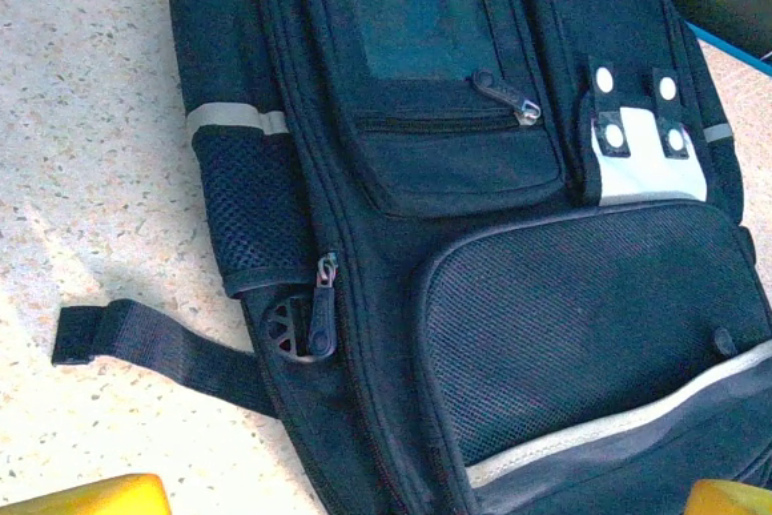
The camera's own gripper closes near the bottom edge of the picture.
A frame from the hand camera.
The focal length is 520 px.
- If you want to line up with the black backpack strap near (152, 346), is it a left or a right move? Tell me briefly.
- Left for the black backpack strap near (152, 346).
- Give me the range from the camera to the black backpack strap near (152, 346). In centimetres, please. Tell me briefly.
- Maybe 21.5 centimeters.
